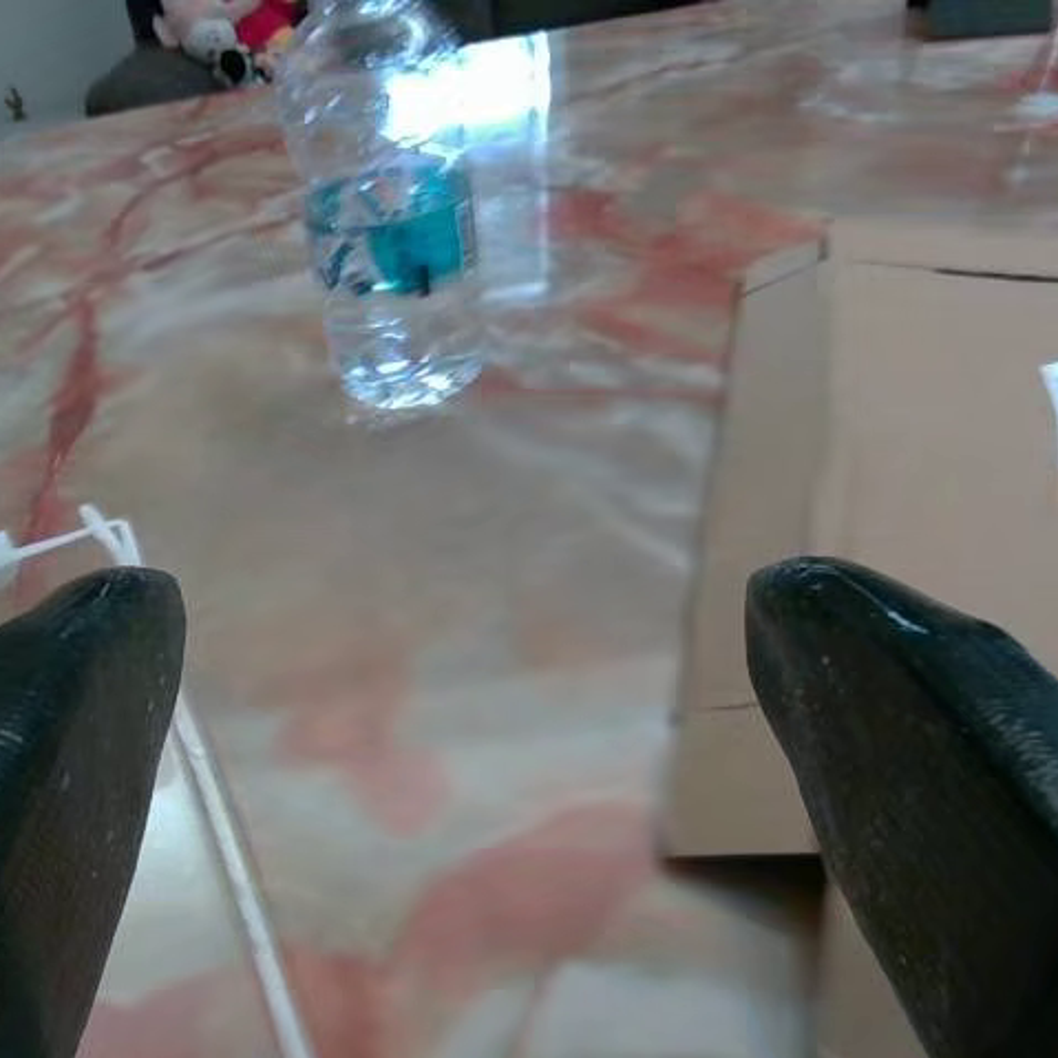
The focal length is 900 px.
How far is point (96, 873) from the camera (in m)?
0.073
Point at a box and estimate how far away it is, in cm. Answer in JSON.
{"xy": [886, 442], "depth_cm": 22.3}
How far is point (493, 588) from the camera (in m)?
0.220
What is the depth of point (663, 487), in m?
0.240
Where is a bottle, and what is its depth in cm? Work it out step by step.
Pixel: (372, 82)
Edge pixels: (305, 209), (471, 197)
Apparent size = √((471 − 305)² + (209 − 197)²) = 166 px
Real size ≈ 4.9 cm
Distance = focal length × real size / apparent size = 900 × 4.9 / 166 = 26.6 cm
